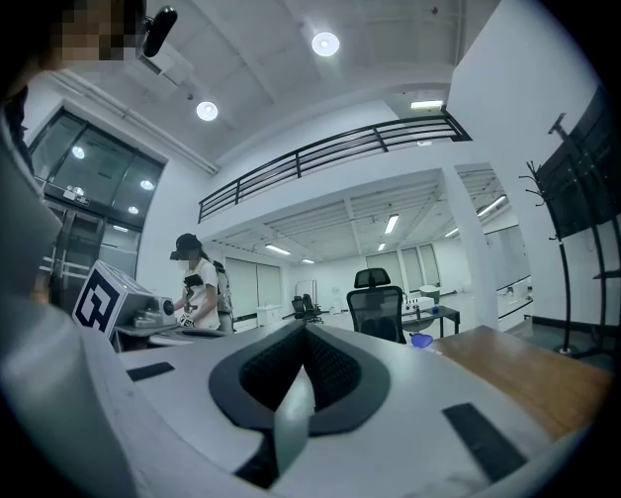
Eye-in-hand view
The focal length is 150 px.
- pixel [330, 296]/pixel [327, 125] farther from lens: Pixel [330, 296].
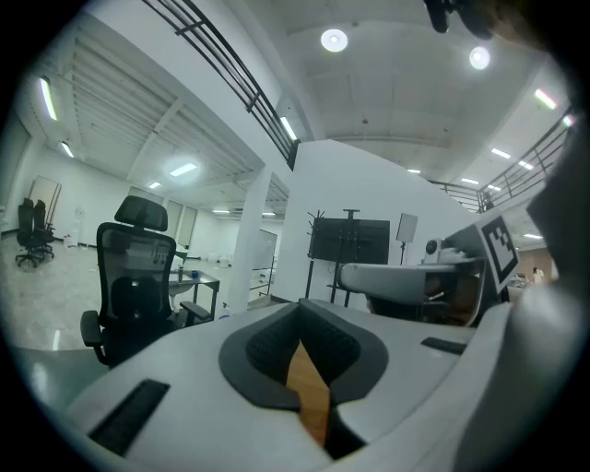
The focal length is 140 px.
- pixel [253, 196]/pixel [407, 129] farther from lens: Pixel [407, 129].
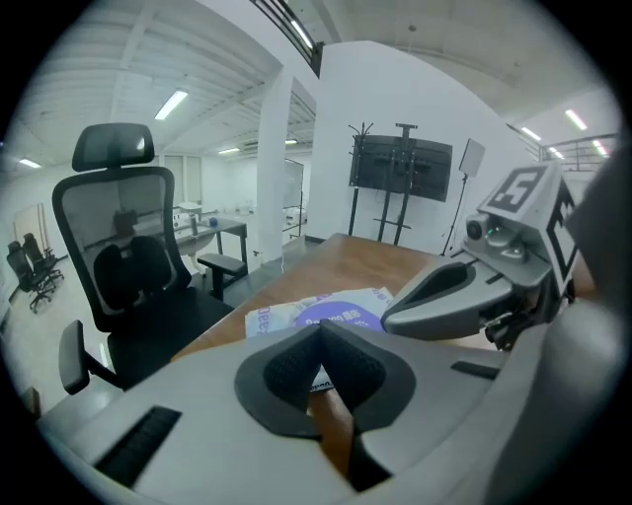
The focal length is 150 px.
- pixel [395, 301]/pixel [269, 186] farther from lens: Pixel [269, 186].
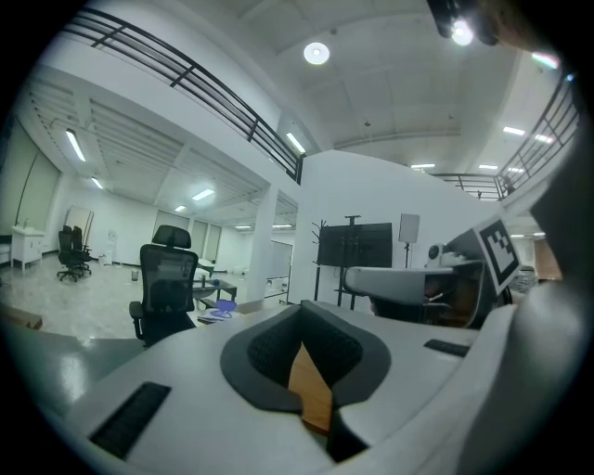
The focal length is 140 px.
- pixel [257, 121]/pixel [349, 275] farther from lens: Pixel [257, 121].
